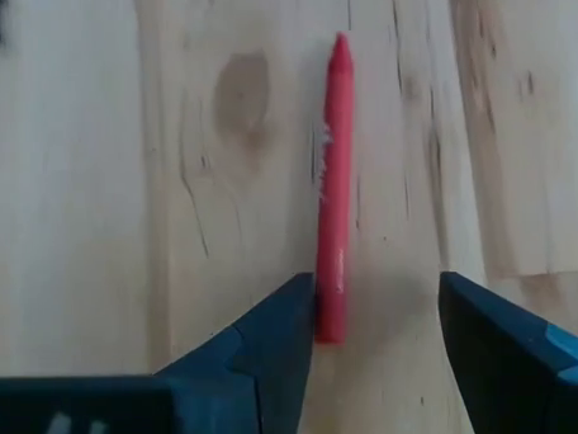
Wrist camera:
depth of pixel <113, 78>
13.0 cm

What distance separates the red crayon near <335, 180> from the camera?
11.4 cm

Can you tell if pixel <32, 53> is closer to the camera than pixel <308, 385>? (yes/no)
no

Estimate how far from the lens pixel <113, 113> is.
12.8 cm

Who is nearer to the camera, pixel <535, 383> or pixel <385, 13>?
pixel <535, 383>

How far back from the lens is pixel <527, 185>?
11.0 cm

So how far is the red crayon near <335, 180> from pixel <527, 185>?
5.6 cm

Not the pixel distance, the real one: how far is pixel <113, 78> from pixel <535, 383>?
13.2 cm

